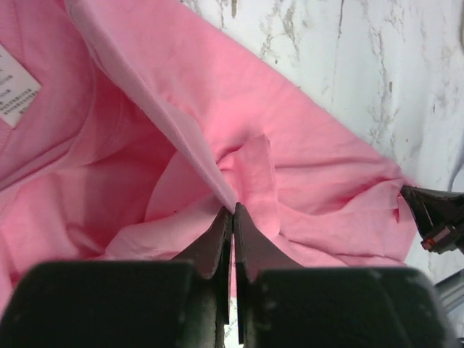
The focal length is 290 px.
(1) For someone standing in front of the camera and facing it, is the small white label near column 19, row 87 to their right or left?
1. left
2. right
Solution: 2
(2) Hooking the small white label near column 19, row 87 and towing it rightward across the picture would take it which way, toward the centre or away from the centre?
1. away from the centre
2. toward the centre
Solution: 2
